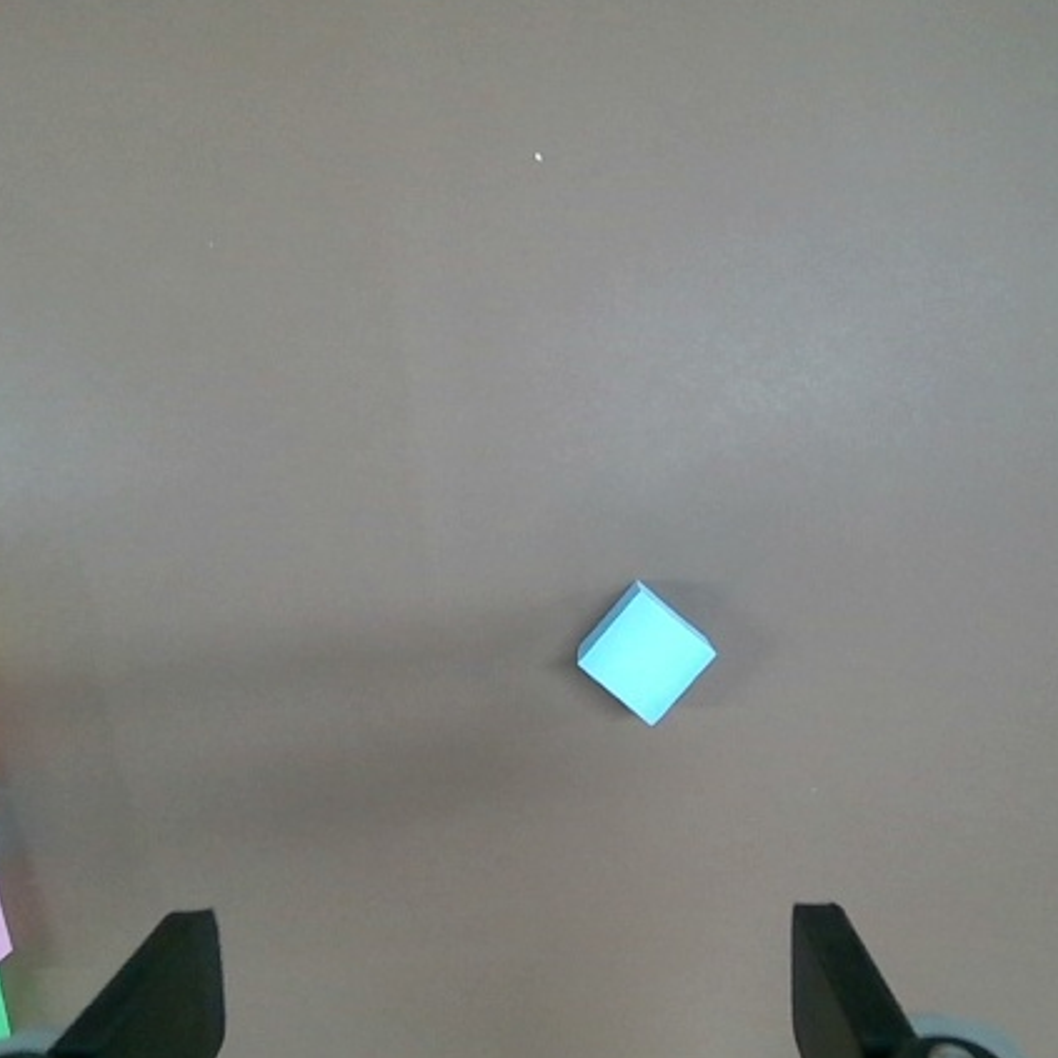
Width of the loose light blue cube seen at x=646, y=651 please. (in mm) 68
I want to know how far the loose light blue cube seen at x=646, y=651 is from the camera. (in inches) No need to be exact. 23
